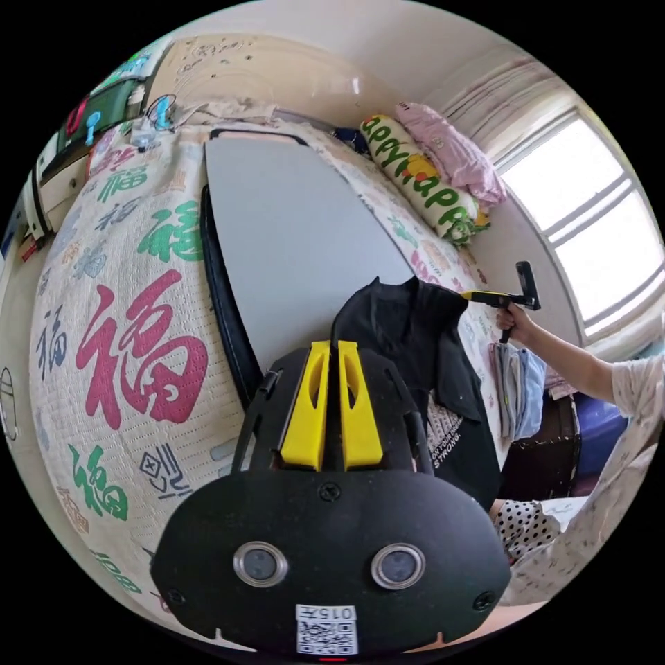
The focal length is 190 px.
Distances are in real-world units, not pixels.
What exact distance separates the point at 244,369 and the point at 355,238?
481 millimetres

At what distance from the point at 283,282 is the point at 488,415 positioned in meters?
0.92

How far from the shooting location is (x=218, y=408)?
24.9cm

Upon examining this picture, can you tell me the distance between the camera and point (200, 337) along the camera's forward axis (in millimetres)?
268

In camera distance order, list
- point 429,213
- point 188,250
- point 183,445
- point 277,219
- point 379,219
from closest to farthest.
point 183,445, point 188,250, point 277,219, point 379,219, point 429,213

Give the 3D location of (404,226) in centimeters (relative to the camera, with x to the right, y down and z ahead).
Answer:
(33.0, -56.6, 82.0)

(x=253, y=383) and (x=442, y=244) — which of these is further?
(x=442, y=244)

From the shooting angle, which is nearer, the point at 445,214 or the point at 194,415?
the point at 194,415

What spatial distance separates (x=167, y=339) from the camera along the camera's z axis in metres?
0.24

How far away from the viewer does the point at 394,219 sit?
0.79m

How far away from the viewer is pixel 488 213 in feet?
3.71

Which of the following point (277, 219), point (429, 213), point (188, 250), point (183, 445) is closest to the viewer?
point (183, 445)

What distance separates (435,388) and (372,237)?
510 mm

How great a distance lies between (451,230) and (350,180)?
0.79 meters

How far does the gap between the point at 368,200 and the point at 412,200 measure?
23.60 inches

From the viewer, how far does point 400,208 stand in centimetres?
91.6

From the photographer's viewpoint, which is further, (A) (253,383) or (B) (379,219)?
(B) (379,219)

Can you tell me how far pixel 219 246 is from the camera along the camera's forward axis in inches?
12.68

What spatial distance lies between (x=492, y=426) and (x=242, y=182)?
1307 mm

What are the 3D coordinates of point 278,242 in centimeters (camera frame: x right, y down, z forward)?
(-13.2, -22.2, 38.9)

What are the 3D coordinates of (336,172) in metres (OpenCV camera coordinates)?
(-0.005, -0.780, 0.693)

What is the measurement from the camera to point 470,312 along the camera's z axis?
34.07 inches

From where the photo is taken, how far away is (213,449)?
0.732 ft
